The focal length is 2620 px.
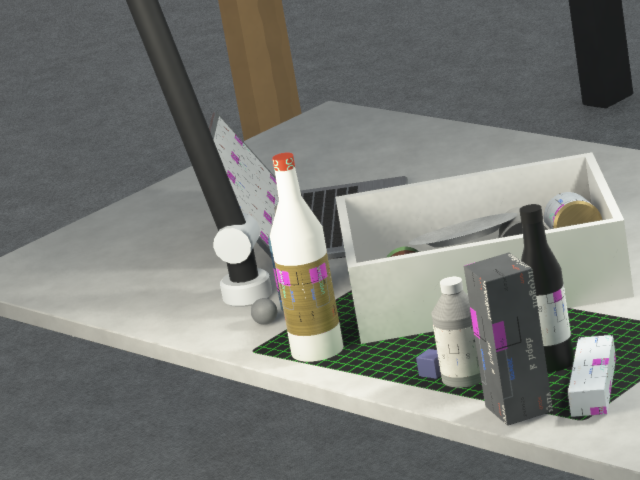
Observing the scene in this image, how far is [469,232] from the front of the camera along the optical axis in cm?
393.4

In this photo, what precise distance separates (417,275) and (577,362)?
13.11 inches

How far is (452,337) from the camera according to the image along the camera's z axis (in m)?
3.562

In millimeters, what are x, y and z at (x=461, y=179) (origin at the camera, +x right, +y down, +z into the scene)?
(217, -93, 4008)

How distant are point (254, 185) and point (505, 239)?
0.641 m

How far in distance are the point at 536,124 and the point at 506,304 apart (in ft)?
10.586

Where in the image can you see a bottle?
[455,336]

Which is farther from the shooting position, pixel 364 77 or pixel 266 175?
pixel 364 77

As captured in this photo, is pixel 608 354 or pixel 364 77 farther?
pixel 364 77

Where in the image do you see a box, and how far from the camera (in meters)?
[508, 338], 3.415 meters

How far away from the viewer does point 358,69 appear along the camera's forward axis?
725.5 cm

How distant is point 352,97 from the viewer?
7034 millimetres

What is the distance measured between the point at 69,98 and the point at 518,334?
4.177 meters

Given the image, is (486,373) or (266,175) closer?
(486,373)

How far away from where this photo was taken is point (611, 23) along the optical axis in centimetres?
657.3

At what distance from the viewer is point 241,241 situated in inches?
155.50

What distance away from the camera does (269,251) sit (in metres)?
4.109

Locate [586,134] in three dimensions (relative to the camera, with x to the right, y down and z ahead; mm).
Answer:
(658, -260, 6460)

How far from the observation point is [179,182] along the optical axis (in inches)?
179.79
